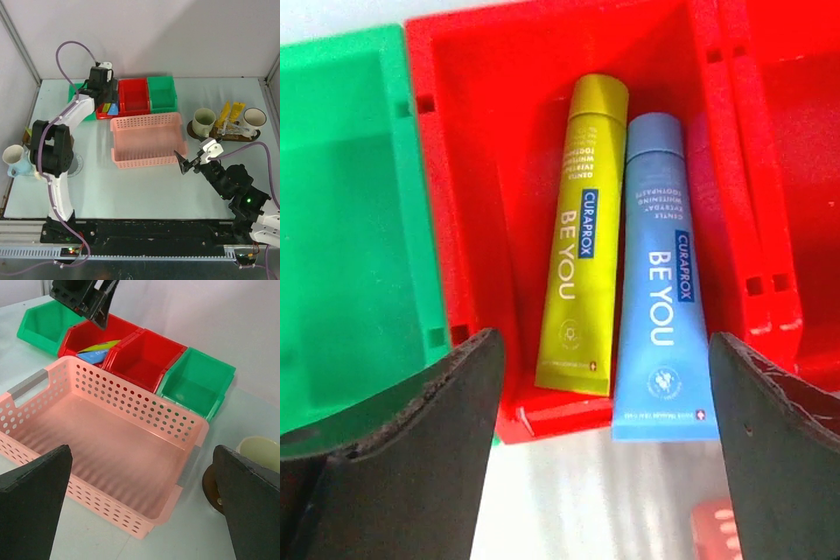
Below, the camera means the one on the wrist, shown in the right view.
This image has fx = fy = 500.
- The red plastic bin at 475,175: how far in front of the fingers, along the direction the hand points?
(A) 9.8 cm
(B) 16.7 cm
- A
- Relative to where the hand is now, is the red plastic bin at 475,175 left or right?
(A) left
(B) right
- A
